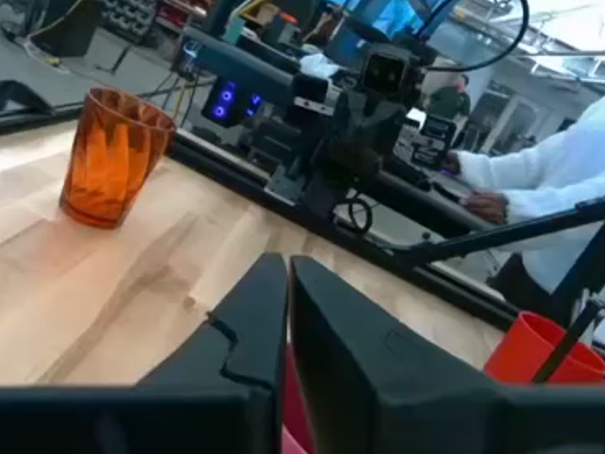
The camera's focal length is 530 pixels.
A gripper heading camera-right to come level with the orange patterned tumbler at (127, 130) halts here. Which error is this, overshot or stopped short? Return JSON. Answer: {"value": "overshot"}
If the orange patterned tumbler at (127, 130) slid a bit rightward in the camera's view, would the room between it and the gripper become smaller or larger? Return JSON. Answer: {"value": "smaller"}
